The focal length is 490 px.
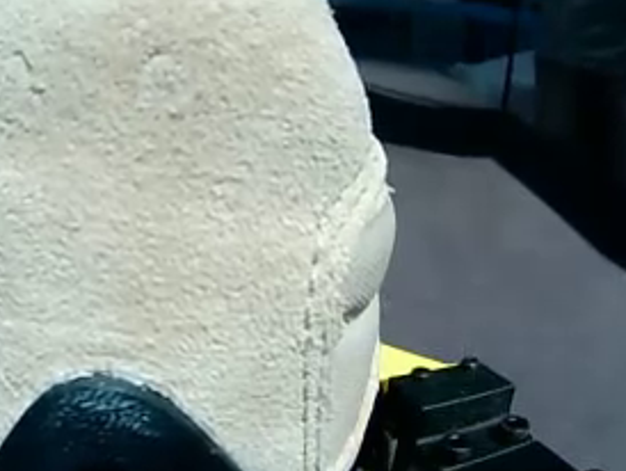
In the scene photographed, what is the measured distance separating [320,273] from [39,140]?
3.7 cm

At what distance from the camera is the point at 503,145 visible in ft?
1.21

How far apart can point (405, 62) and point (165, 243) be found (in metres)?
0.64

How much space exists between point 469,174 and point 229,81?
28.2cm

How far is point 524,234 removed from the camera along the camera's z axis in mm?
246

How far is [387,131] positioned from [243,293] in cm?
33.2

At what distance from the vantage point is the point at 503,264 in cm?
22.0

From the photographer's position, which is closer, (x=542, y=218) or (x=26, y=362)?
(x=26, y=362)

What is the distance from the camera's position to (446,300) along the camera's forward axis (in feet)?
0.64

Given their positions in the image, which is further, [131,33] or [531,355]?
[531,355]

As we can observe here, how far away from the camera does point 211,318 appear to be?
0.05 m

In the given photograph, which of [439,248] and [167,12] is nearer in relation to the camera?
[167,12]

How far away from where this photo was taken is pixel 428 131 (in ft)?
1.24

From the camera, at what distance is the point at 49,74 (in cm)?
4.6

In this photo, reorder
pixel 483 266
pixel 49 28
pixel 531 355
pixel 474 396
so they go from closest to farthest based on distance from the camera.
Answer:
pixel 49 28, pixel 474 396, pixel 531 355, pixel 483 266

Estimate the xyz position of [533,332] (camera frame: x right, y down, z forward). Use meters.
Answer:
(0.091, 0.041, 0.180)

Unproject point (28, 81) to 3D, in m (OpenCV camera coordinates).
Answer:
(-0.031, -0.017, 0.045)

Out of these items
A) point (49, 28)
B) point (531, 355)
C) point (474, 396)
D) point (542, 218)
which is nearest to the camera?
point (49, 28)

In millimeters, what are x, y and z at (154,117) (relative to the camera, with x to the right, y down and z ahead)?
(-17, -13, 50)

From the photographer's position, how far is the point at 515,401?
14.9 cm

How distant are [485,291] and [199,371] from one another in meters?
0.17

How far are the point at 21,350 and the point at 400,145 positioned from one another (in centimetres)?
31.9

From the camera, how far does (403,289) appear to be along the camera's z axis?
0.650 ft
